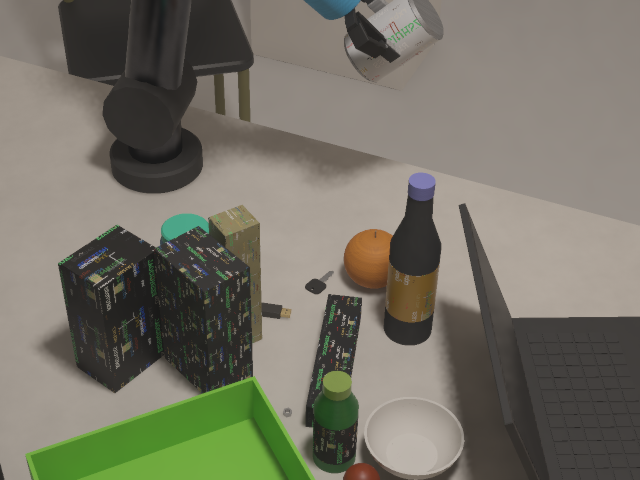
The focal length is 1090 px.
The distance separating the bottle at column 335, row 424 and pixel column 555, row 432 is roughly 0.26m.
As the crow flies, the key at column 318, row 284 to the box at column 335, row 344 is 0.15m.
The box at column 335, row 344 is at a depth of 1.29m.
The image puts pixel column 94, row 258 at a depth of 1.20m.
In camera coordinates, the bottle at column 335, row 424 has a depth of 1.14m.
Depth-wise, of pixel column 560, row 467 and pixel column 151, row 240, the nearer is pixel column 560, row 467.
